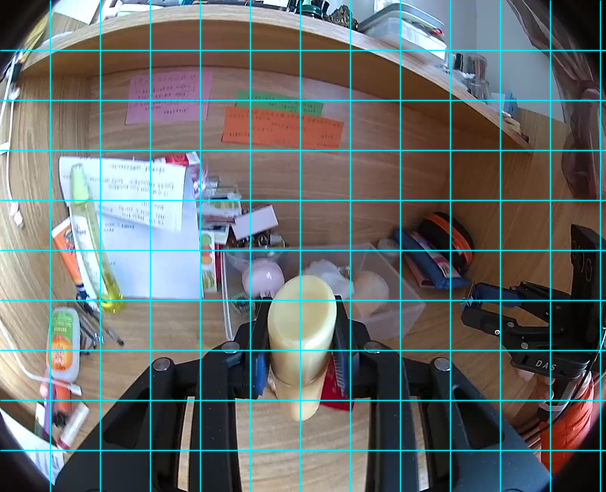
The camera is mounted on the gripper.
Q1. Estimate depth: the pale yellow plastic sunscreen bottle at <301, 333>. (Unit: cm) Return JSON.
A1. {"answer_cm": 8.5}

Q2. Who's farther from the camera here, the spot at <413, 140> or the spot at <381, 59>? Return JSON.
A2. {"answer": "spot at <413, 140>"}

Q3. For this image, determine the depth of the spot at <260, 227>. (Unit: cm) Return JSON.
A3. {"answer_cm": 36.2}

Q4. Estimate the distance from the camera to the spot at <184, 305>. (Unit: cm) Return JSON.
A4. {"answer_cm": 30.8}

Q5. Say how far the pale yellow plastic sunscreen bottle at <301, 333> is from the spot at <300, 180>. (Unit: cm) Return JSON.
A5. {"answer_cm": 36.5}

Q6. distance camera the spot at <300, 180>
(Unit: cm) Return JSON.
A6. {"answer_cm": 41.8}

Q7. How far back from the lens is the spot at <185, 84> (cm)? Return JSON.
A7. {"answer_cm": 26.5}

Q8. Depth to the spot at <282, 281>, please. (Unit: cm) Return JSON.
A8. {"answer_cm": 33.3}

